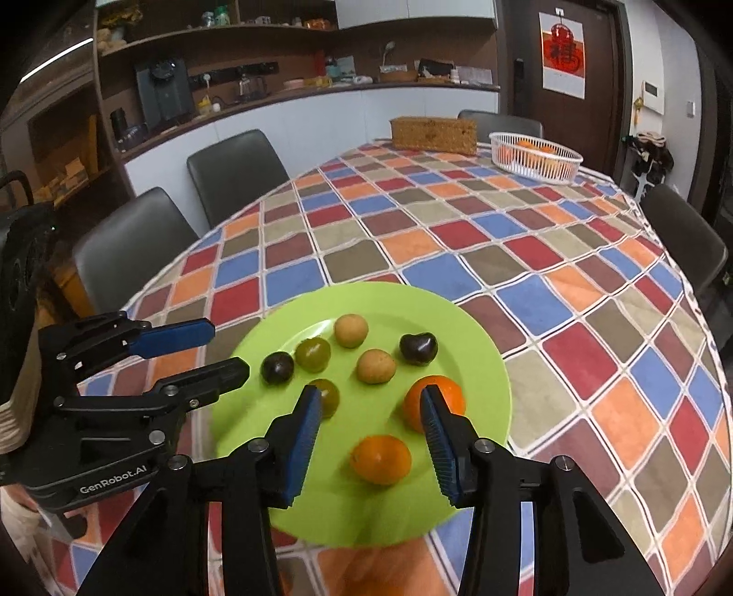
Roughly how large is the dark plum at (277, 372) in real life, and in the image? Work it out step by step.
Physical size ~ 2.6 cm
Opposite edges: (277, 351), (277, 385)
Size in pixels = 385 - 351 = 34 px
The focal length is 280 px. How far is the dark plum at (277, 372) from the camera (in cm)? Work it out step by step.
Distance = focal length * physical size / size in pixels = 280 * 2.6 / 34 = 21.4 cm
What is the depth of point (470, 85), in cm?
121.0
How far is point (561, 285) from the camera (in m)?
0.27
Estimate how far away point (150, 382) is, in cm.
23.0
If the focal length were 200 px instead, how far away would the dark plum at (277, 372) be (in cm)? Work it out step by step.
Distance = focal length * physical size / size in pixels = 200 * 2.6 / 34 = 15.3 cm
